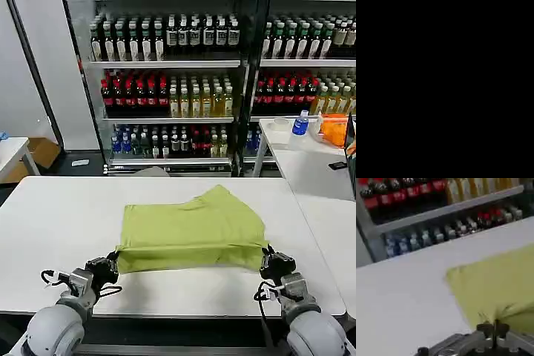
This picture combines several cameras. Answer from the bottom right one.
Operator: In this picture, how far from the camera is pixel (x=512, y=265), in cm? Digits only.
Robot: 43.4
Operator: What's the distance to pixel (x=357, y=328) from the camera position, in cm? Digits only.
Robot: 41.4
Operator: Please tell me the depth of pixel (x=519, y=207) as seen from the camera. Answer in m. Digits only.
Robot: 1.463
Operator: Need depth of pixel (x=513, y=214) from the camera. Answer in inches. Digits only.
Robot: 56.9
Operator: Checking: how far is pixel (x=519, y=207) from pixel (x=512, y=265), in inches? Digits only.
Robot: 45.4
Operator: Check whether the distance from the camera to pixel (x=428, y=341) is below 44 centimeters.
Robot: Yes
